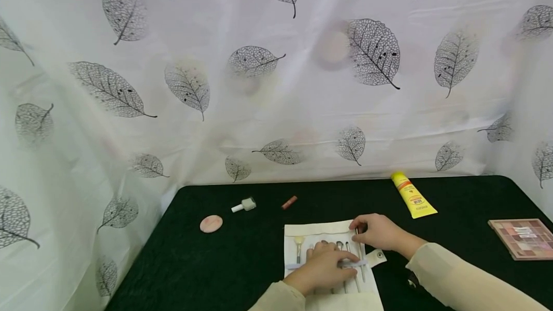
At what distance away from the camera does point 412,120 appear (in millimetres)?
564

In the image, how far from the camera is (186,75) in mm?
561

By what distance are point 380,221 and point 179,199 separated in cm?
59.2

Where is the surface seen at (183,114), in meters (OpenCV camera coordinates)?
(-0.234, -0.115, 0.637)

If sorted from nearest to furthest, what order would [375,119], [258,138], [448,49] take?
[448,49]
[375,119]
[258,138]

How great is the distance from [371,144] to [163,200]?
649mm

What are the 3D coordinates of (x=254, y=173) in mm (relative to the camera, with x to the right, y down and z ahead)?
(-65, 61, 735)

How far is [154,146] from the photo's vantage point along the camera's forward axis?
26.58 inches

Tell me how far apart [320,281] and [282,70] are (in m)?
0.464

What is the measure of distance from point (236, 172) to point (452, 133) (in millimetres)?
591

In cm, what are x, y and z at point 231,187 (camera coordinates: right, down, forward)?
(-14.1, 11.3, 78.8)

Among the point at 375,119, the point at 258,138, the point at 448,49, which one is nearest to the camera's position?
the point at 448,49

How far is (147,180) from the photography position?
74.4 cm

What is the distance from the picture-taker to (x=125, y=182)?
2.139 feet

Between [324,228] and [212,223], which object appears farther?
[212,223]

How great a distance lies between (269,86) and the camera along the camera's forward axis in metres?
0.550

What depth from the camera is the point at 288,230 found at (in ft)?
2.039

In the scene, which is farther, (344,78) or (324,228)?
(324,228)

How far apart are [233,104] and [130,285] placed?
514mm

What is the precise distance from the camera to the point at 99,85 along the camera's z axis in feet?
1.806

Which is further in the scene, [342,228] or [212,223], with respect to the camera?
[212,223]

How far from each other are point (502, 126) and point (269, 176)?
25.50 inches

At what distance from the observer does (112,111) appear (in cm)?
58.4
